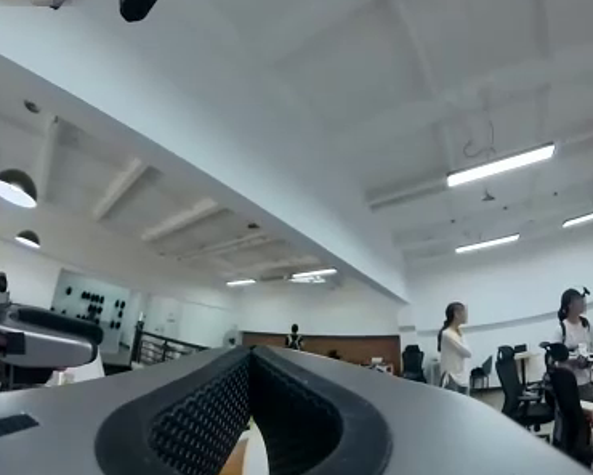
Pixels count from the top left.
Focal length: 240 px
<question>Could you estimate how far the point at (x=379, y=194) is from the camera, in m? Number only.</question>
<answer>4.05</answer>
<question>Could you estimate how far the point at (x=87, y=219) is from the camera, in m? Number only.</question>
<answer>5.01</answer>
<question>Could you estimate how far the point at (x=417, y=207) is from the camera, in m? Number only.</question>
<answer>4.32</answer>
